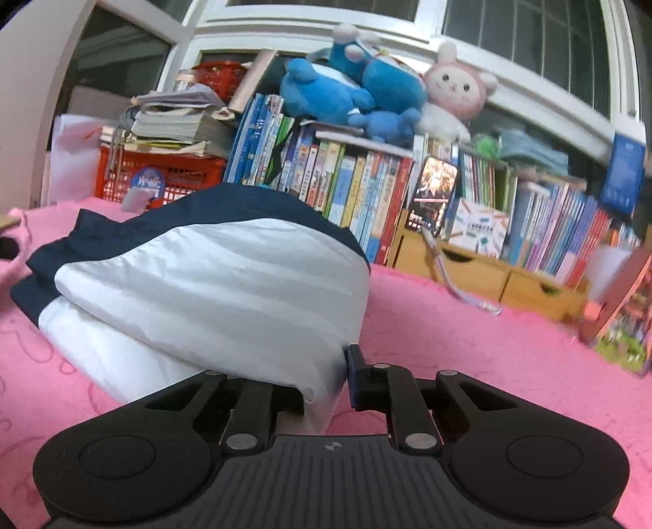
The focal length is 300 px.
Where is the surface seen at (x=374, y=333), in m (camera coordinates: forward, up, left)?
(0.298, -0.052, -0.040)

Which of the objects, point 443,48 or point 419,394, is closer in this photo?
point 419,394

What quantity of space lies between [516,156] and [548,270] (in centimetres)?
26.9

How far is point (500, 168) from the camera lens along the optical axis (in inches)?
22.17

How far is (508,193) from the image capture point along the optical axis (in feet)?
1.845

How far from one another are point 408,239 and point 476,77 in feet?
1.455

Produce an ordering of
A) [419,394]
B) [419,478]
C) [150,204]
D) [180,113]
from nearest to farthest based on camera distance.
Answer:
[419,478], [419,394], [180,113], [150,204]

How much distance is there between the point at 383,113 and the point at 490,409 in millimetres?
607

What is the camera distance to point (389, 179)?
56.6 cm

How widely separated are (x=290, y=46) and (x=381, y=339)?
785 millimetres

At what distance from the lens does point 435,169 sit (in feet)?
1.864

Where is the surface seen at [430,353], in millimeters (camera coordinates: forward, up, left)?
(289, -73, -96)

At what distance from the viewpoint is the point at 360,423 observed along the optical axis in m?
0.170

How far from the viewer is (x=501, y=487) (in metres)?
0.038

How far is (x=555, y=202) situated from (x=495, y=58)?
42.2 centimetres

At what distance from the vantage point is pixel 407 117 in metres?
0.528

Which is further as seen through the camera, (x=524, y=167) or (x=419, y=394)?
(x=524, y=167)

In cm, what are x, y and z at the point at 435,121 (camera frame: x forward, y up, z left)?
(56.9, 34.6, -21.9)

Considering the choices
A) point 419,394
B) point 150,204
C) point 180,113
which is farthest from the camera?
point 150,204

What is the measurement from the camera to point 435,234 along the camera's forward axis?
0.574 meters

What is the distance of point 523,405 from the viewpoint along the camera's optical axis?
0.205 feet

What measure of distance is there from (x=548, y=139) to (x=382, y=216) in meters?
0.567
